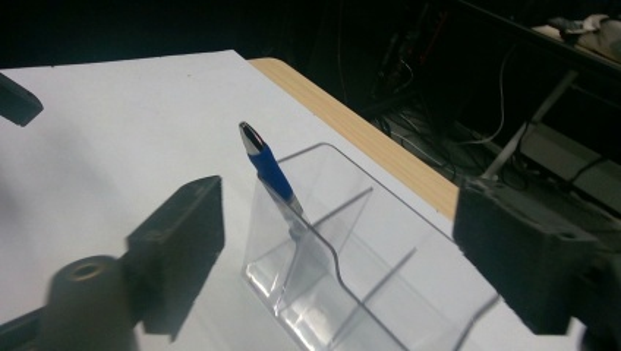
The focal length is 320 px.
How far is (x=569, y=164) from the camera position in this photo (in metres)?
1.231

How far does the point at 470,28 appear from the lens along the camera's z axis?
1.463 m

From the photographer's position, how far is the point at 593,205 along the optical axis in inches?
57.31

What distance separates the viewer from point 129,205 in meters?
0.255

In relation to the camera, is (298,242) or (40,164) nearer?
(298,242)

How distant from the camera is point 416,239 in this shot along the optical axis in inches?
7.17

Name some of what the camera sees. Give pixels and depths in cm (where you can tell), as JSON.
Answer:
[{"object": "clear acrylic organizer", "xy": [344, 285]}, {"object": "blue pen", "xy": [270, 170], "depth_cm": 16.3}]

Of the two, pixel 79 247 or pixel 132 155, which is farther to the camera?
pixel 132 155

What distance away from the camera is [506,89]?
1.356 meters

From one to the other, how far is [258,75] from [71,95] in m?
0.234

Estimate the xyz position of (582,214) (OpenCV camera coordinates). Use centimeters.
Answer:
(124.9, 18.1, 144.9)

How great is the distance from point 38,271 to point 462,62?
1688mm

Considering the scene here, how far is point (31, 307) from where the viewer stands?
0.614ft

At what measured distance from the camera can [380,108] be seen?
1660 millimetres

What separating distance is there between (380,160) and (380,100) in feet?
4.428

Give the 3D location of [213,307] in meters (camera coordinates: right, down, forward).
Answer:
(-0.065, 0.089, 0.212)

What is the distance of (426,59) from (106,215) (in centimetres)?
182.2

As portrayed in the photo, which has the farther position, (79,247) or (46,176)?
(46,176)
